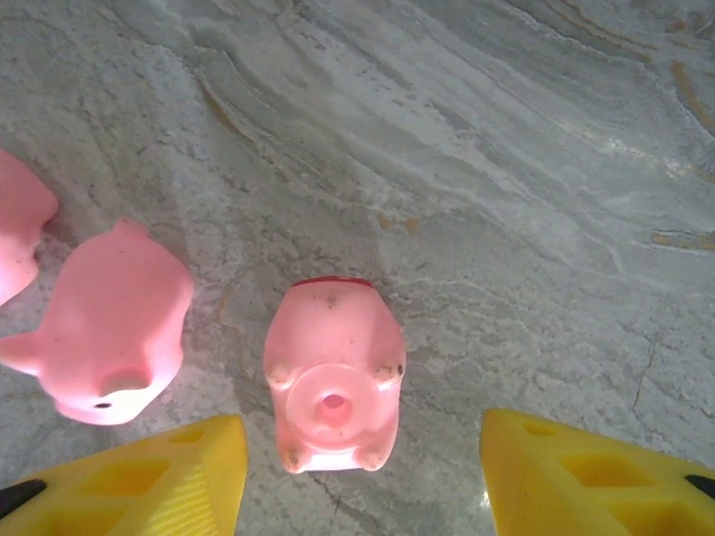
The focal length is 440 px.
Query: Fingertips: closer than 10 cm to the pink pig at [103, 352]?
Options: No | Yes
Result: Yes
